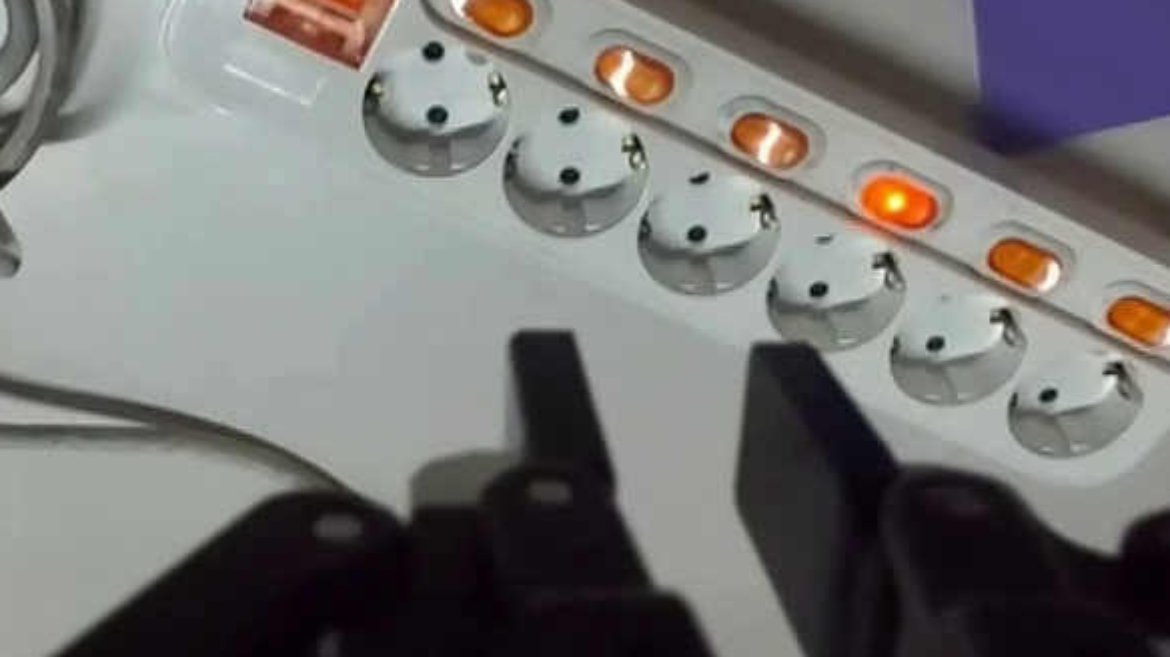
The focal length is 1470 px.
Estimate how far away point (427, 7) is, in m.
0.375
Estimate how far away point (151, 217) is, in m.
0.452
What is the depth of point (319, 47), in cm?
38.0
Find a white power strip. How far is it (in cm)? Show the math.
Position in the image: (660, 151)
Edges: (633, 299), (758, 39)
Apparent size = √((758 - 633)² + (299 - 39)²) = 288 px
Actual size ≈ 7.9 cm
Distance = focal length · actual size / apparent size = 1470 · 7.9 / 288 = 40.3 cm
